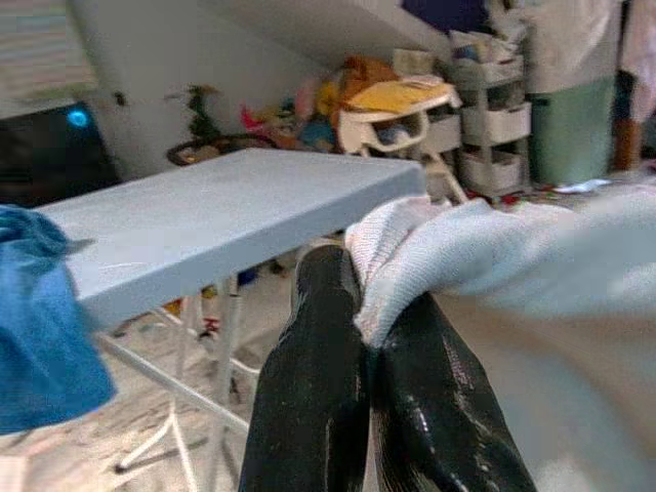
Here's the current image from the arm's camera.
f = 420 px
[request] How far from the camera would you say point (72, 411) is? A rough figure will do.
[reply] 17 inches.
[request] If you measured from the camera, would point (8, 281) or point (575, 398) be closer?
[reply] Point (575, 398).
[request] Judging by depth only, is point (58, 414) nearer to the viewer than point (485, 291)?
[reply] No.
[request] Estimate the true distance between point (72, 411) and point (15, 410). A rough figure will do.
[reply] 2 inches.
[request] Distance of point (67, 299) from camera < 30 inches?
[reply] Yes.
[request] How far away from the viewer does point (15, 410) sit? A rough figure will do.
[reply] 15 inches.
